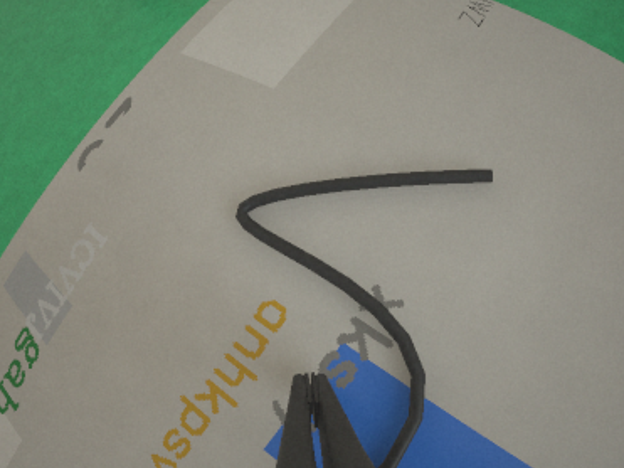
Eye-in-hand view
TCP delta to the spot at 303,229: 1 mm to the left / 48 mm up / 33 mm forward
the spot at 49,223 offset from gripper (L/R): 129 mm to the left
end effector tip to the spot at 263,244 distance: 57 mm
